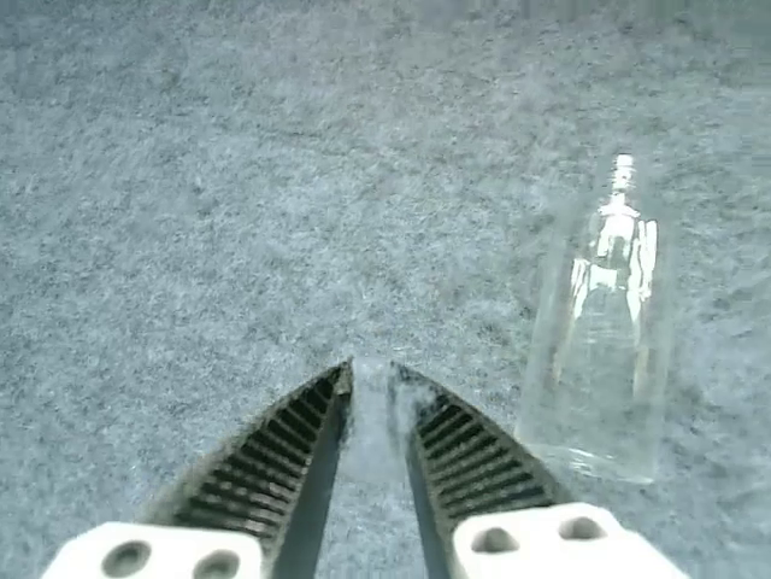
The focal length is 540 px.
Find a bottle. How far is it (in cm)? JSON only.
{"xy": [598, 358], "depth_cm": 19.9}
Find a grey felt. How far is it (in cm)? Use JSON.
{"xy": [255, 193], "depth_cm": 25.0}
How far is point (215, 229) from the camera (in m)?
0.25
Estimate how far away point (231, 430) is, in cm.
21.2
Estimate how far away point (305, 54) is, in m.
0.28
